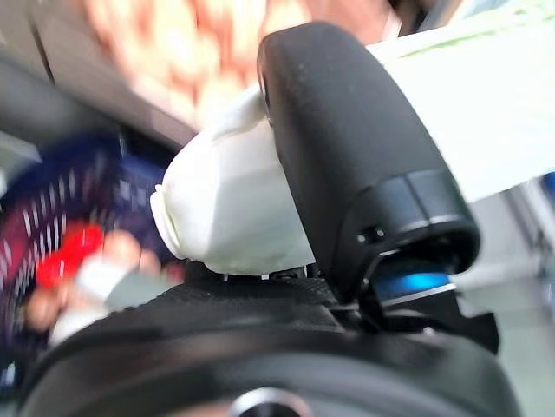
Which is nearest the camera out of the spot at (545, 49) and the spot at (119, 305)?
the spot at (545, 49)

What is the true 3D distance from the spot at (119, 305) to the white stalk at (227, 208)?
480 millimeters

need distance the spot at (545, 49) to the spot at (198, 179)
160 millimeters

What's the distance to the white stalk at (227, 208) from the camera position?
108 millimeters

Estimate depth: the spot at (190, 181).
109 millimeters

